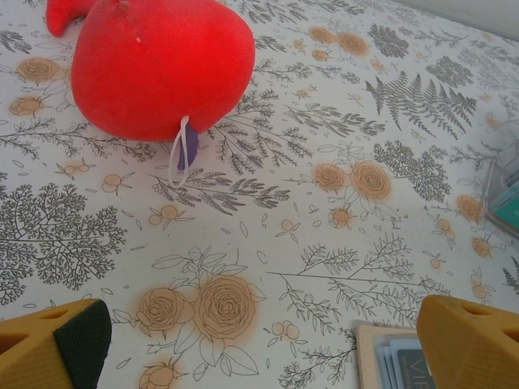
How wide does the peach rose at column 224, row 305 measure?
A. 0.8in
B. 1.6in
Answer: B
Need the farther of the floral cloth at column 325, row 211 and the red plush toy at column 157, row 64 from the camera.
A. the floral cloth
B. the red plush toy
Answer: A
How far off is the peach rose at column 224, row 305 from whoever took this picture?
A. 4.3in
B. 8.4in
Answer: B
